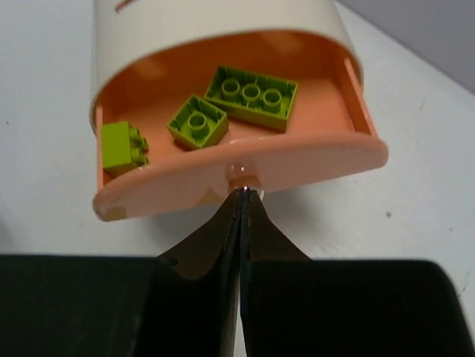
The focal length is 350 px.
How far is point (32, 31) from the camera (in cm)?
55.5
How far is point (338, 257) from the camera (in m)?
0.403
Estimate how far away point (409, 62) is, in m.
0.504
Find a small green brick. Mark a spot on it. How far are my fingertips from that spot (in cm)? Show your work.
Where the fingertips would meet: pixel (244, 198), depth ≈ 14.9 cm
Small green brick: pixel (199, 125), depth ≈ 26.2 cm
Forward = object depth - fingertip depth = 26.2 - 14.9 = 11.3 cm
Right of the fingertips ≈ -3.9 cm
Down from the fingertips ≈ -4.2 cm
Straight-line distance = sqrt(forward^2 + right^2 + down^2) = sqrt(11.3^2 + (-3.9)^2 + (-4.2)^2) = 12.7 cm
